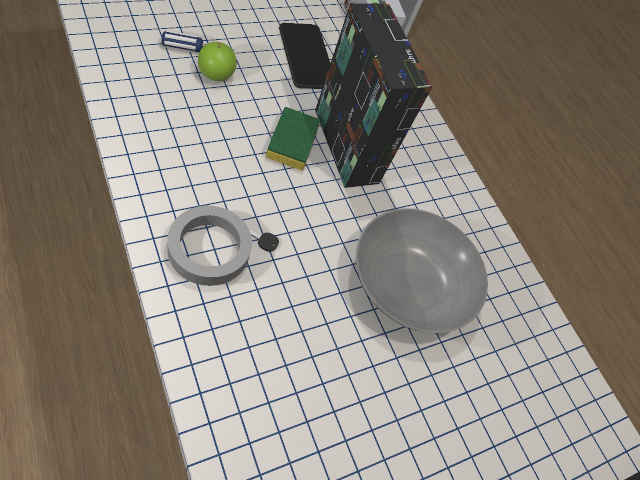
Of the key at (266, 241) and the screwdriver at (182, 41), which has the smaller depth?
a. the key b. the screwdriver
a
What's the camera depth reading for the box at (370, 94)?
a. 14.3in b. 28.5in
b
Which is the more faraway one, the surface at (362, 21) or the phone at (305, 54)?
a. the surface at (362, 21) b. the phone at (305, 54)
b
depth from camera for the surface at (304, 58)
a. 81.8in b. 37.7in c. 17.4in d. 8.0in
b
